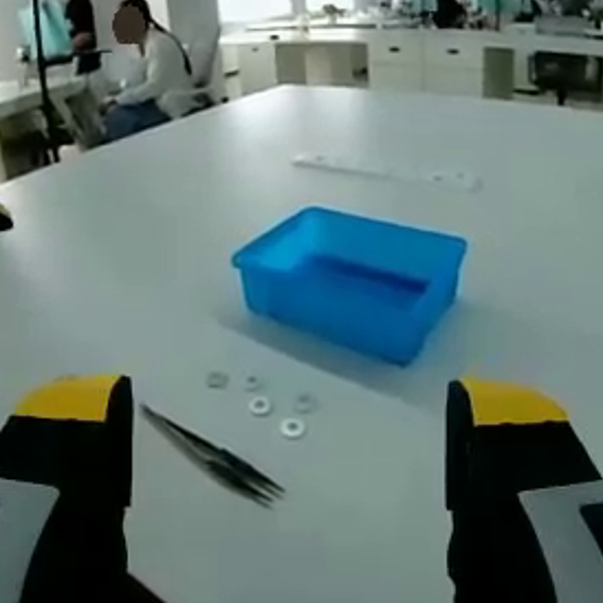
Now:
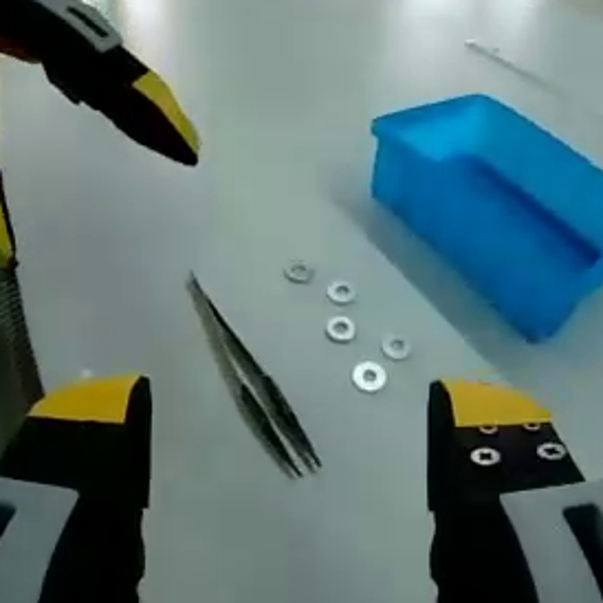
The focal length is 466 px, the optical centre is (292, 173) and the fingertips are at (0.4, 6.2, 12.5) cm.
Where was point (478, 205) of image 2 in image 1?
[331, 289]
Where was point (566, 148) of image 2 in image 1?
[387, 224]
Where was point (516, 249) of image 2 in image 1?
[367, 309]
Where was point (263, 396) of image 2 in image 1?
[225, 462]
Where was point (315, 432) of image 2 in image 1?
[270, 472]
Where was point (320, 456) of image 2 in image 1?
[281, 486]
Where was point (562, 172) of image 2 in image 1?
[389, 242]
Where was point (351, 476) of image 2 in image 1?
[309, 494]
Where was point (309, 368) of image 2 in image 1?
[248, 436]
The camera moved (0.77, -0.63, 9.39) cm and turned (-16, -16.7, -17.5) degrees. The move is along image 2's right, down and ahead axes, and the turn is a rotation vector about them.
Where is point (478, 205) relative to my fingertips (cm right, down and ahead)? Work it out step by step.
Match in image 1: (331, 289)
Lens distortion: too large to triangulate
Depth ≈ 23.3 cm
Right of the camera ≈ 9.9 cm
Down from the camera ≈ 1.7 cm
From the fingertips = (right, down, depth) - fingertips = (9.9, 1.7, 23.3) - (0.4, 6.2, 12.5) = (9.5, -4.5, 10.8) cm
Between the fingers? no
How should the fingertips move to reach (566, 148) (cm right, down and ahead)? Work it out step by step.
Match in image 1: (387, 224)
Lens distortion: too large to triangulate
Depth ≈ 28.5 cm
Right of the camera ≈ 19.2 cm
Down from the camera ≈ -1.7 cm
From the fingertips = (right, down, depth) - fingertips = (19.2, -1.7, 28.5) - (0.4, 6.2, 12.5) = (18.8, -7.9, 16.0) cm
Between the fingers? no
